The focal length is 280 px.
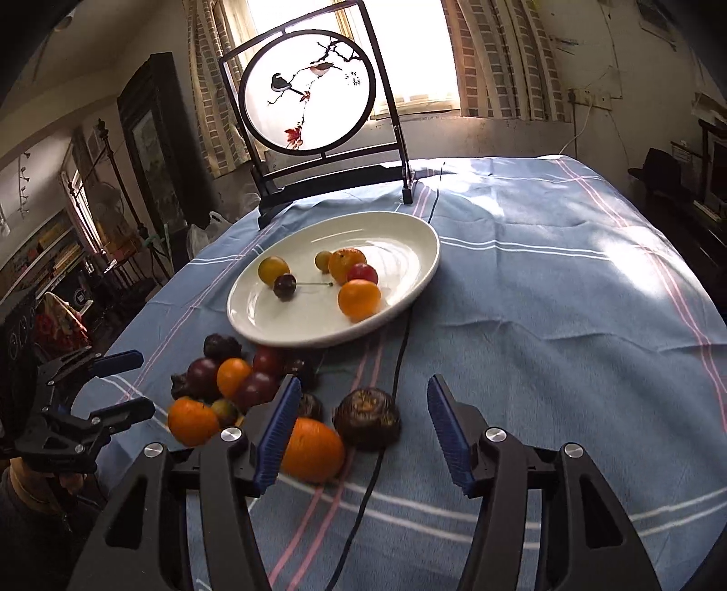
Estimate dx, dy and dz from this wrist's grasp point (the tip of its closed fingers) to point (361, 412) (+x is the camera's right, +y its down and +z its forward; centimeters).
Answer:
(-0.4, 2.9, 4.1)

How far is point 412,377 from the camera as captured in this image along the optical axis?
20.5 centimetres

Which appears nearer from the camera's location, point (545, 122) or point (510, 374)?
point (510, 374)

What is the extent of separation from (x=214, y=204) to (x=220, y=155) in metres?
0.51

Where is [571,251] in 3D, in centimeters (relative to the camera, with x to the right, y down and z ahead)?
(25.1, -7.1, 26.8)

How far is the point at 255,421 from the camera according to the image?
0.09 m

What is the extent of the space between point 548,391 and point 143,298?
3170mm

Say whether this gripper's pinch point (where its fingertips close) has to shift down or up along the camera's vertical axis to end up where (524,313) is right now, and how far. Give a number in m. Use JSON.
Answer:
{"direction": "up", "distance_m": 0.034}

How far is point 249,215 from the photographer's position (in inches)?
26.55

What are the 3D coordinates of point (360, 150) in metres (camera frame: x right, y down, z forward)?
(-0.010, -0.328, 0.509)

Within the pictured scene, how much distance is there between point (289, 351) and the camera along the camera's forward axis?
241mm

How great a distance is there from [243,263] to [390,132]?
3.275 feet

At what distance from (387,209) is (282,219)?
224 millimetres

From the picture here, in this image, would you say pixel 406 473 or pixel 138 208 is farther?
pixel 138 208

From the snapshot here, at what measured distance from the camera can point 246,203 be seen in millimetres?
1236

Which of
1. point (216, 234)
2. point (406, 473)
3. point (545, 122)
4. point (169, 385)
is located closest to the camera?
point (406, 473)

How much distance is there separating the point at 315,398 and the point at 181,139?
1.80m

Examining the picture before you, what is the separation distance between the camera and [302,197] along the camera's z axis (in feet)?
1.98

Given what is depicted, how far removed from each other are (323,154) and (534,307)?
521mm

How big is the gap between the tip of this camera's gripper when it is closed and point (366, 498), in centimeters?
7.8

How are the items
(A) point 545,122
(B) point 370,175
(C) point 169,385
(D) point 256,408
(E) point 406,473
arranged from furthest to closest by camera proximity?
(A) point 545,122 > (B) point 370,175 > (C) point 169,385 > (E) point 406,473 > (D) point 256,408

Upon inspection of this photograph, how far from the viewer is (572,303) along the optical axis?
0.21 meters

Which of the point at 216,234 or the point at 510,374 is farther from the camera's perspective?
the point at 216,234

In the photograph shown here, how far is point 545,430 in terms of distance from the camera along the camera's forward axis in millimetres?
140

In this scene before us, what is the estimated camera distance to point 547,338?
0.616 ft

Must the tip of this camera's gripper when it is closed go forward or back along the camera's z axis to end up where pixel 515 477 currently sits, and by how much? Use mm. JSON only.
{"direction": "back", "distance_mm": 74}

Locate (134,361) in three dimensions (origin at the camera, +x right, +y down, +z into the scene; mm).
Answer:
(-214, 48, 190)
